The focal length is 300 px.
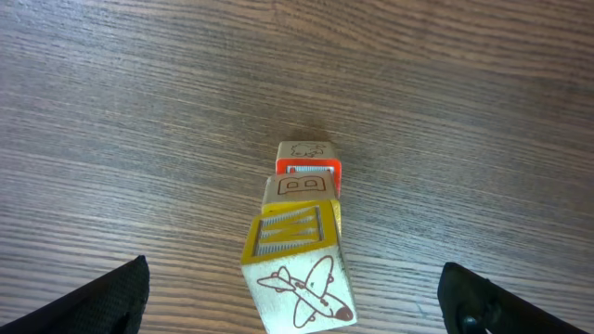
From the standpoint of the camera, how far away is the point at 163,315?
0.212m

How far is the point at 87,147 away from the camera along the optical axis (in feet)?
0.557

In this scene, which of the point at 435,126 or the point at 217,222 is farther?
the point at 217,222

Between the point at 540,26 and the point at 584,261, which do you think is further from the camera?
the point at 584,261

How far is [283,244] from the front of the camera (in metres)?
0.091

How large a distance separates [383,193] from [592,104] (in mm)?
118

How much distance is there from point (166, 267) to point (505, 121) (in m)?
0.222

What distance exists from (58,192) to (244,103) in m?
0.128

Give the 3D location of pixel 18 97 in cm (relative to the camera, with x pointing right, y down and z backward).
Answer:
(-14.9, -3.7, -16.1)

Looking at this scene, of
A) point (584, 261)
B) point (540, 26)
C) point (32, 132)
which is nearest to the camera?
point (540, 26)

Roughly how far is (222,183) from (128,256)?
8.4 cm

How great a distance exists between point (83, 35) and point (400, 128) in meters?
0.170

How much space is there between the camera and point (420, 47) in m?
0.150

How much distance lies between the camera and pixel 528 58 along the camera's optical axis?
0.496 feet

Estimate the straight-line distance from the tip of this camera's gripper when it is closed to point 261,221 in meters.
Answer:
0.023

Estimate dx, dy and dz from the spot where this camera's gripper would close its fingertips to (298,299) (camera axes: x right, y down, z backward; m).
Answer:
(0.002, 0.005, 0.005)

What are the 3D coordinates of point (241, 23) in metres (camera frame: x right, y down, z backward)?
(-0.026, -0.070, -0.147)

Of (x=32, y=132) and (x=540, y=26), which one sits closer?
(x=540, y=26)

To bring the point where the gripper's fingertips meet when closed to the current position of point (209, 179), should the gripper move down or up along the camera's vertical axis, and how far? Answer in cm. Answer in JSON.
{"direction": "up", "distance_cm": 2.7}

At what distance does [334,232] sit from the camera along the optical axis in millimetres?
91

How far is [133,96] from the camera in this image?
160mm

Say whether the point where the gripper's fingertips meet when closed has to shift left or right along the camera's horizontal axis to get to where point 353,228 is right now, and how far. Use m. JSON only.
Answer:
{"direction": "right", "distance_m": 0.037}

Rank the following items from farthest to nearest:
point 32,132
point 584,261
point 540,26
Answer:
point 584,261, point 32,132, point 540,26

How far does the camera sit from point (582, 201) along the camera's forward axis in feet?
0.585

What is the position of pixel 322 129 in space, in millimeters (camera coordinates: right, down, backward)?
(16, -20, -165)

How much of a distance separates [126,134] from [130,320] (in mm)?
113

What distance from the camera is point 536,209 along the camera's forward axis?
0.591 ft
